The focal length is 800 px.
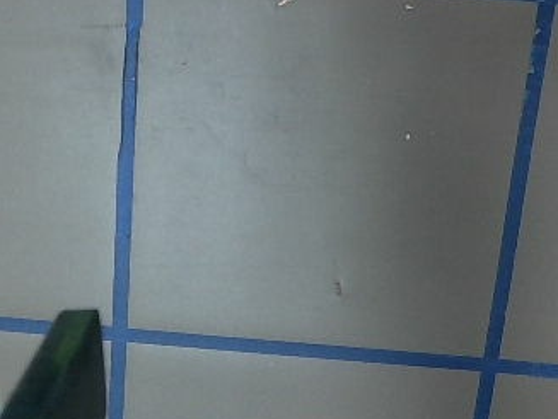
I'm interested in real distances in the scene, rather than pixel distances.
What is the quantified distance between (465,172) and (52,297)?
27.1 cm

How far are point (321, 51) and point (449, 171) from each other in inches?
4.22

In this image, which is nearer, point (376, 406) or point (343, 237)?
point (343, 237)

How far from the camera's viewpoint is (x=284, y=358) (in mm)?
528

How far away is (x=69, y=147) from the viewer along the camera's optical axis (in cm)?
48.5

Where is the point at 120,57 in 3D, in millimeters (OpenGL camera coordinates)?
(-94, 90, -466)

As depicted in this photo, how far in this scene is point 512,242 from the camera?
1.637 ft

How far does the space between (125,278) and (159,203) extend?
5.5 cm

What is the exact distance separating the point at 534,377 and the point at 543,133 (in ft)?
0.534

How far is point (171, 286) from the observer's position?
1.686 ft

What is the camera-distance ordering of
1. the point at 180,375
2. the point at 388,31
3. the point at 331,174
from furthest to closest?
the point at 180,375, the point at 331,174, the point at 388,31

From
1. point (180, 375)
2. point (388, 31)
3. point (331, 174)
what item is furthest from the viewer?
point (180, 375)

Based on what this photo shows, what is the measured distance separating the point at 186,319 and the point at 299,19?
204 millimetres

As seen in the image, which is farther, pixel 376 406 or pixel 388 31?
pixel 376 406

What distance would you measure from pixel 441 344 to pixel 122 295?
0.206 metres

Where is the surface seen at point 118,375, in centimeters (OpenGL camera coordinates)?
(-10.5, -10.8, -53.6)

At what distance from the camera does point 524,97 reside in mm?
469

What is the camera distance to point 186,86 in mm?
471

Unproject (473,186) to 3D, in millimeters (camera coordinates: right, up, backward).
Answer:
(119, 14, -487)

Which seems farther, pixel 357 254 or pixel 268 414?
pixel 268 414

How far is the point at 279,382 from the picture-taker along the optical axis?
21.02 inches

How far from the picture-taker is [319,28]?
458mm

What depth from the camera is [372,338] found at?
1.713ft
